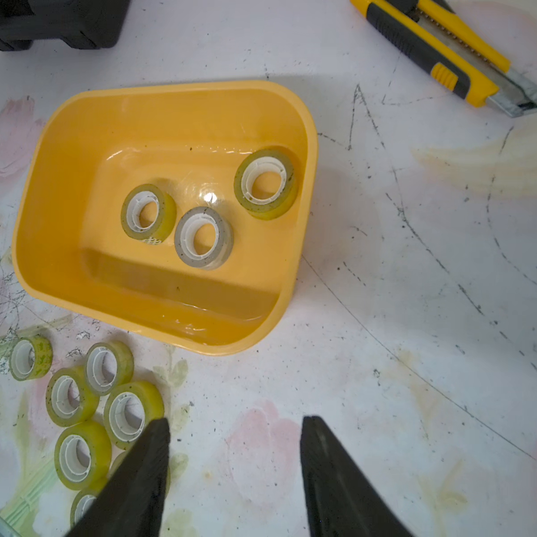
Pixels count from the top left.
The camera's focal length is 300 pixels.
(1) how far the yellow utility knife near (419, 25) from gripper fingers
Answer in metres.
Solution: ~0.273 m
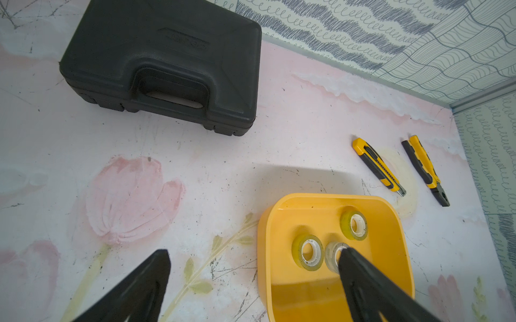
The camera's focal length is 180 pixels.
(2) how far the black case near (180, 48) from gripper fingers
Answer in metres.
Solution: ~0.263 m
